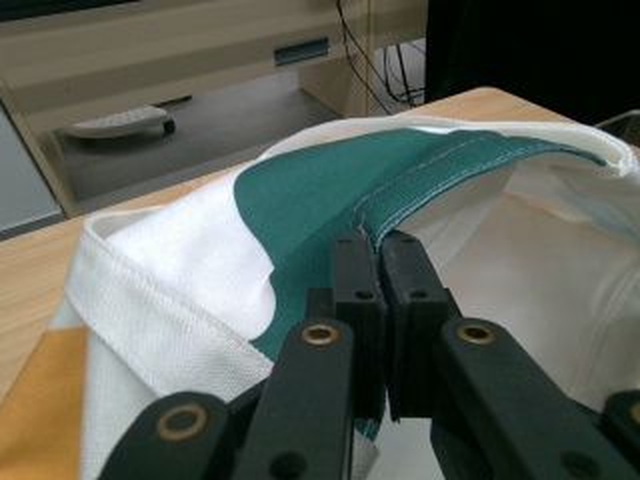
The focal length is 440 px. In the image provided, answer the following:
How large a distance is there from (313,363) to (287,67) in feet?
5.342

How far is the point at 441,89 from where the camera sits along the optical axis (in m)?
1.546

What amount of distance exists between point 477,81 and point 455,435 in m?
1.677

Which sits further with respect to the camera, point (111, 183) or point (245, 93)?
point (245, 93)

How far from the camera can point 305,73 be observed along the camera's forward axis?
2.115m

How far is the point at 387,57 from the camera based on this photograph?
1.821 meters

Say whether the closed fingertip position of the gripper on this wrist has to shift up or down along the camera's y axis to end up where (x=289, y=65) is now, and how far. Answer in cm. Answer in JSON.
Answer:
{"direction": "up", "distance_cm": 63.6}

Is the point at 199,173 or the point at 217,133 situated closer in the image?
the point at 199,173

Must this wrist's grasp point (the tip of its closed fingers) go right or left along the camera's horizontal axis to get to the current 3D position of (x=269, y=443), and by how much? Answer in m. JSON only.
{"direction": "left", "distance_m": 0.018}

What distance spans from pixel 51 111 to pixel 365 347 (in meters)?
1.471

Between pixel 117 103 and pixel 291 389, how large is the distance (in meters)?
1.490

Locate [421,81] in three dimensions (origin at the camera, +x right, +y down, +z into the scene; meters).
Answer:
(0.461, -0.726, 1.968)

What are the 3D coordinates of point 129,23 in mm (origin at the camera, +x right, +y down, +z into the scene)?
(-544, -619, 1239)

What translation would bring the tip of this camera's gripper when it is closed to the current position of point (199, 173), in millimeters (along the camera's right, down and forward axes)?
(-475, -265, 1561)

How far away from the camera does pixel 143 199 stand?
500 mm

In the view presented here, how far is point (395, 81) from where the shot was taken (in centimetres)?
190.1

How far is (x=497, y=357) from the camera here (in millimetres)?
65

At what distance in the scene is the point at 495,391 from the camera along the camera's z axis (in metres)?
0.058

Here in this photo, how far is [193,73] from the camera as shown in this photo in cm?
140.7

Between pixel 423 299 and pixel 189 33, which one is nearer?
pixel 423 299

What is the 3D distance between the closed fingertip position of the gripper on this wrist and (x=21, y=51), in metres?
1.407

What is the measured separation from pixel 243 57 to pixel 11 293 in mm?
1254

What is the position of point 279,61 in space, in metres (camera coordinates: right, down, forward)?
(-0.144, -0.631, 1.530)

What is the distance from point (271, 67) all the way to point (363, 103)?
45.2 cm

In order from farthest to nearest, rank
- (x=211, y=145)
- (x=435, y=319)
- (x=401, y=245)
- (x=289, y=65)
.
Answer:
(x=211, y=145), (x=289, y=65), (x=401, y=245), (x=435, y=319)

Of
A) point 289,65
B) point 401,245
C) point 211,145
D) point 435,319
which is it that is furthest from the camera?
point 211,145

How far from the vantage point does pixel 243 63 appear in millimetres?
1472
